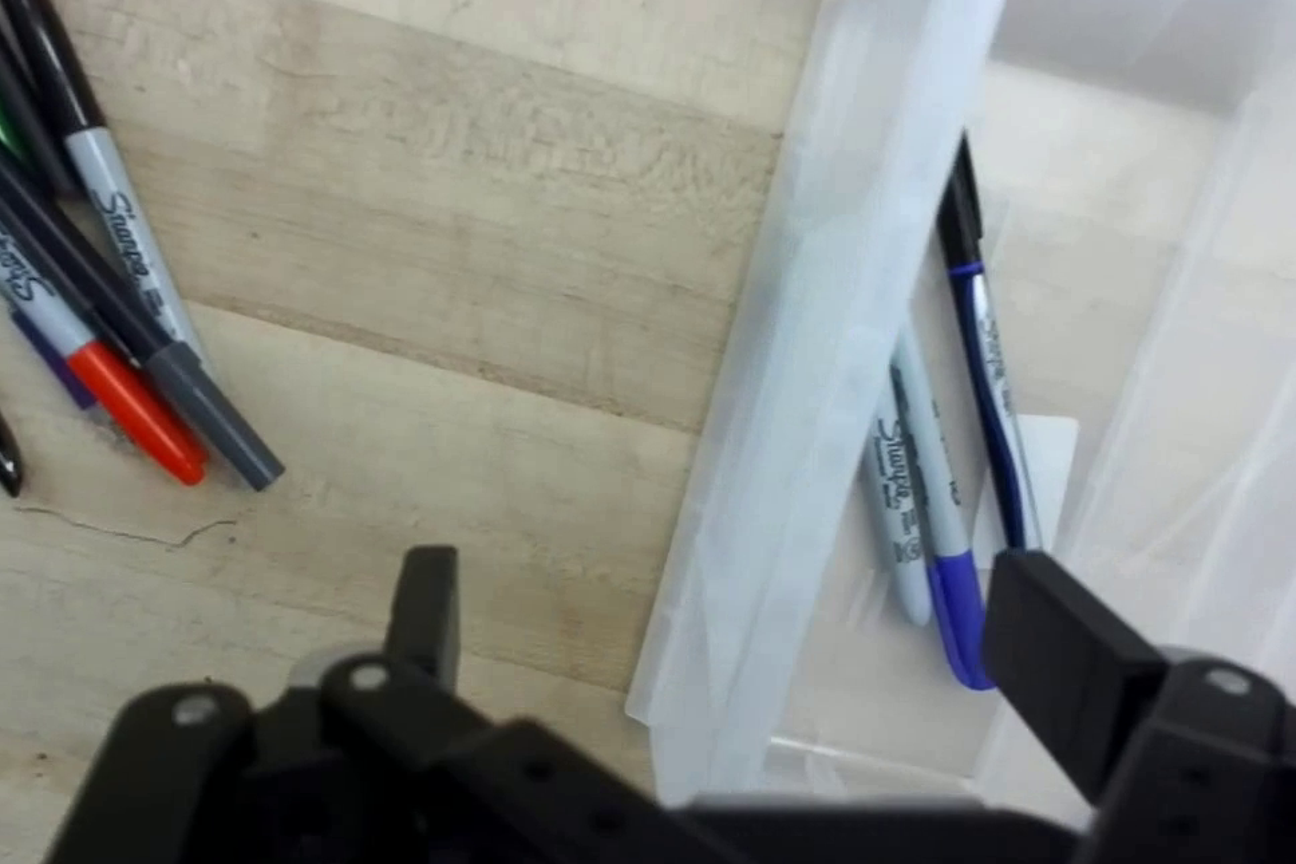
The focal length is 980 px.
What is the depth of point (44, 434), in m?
0.314
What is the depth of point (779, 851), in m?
0.091
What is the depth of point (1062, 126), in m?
0.279
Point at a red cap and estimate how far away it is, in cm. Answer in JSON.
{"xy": [110, 379], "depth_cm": 28.9}
